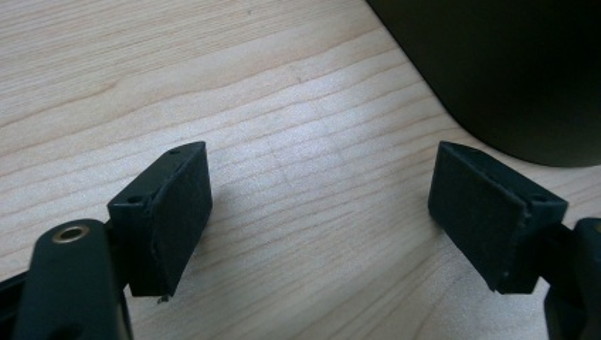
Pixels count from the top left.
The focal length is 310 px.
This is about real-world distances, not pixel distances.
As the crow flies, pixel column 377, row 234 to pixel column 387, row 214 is 0.008 m.
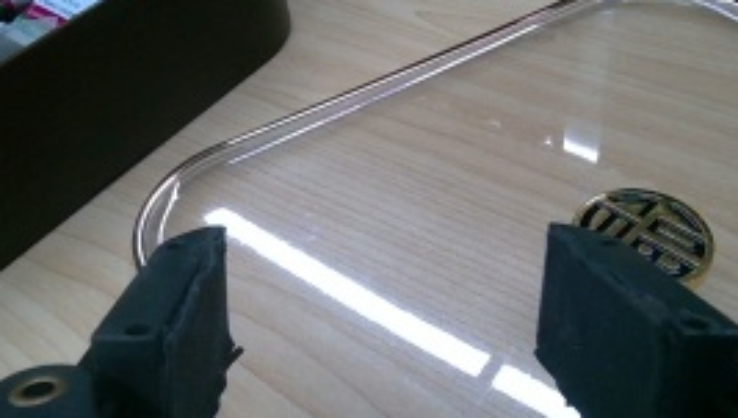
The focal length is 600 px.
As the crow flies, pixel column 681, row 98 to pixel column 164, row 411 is 0.220 m.
